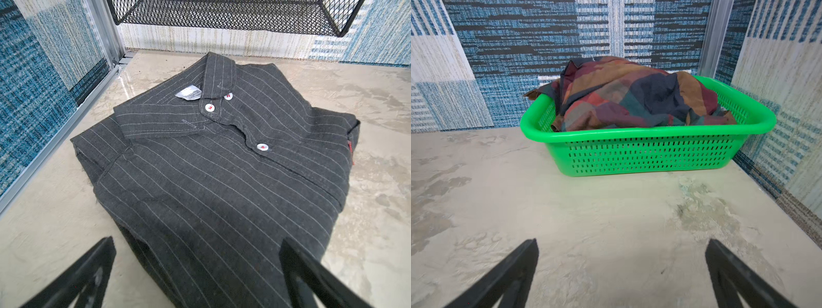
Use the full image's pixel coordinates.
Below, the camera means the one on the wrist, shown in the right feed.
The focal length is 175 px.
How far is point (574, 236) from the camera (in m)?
0.216
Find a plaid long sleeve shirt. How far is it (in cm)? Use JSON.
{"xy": [632, 99], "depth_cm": 24.5}
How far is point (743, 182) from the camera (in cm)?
28.3
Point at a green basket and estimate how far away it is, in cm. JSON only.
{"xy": [645, 155], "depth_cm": 26.3}
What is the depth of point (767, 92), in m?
0.298
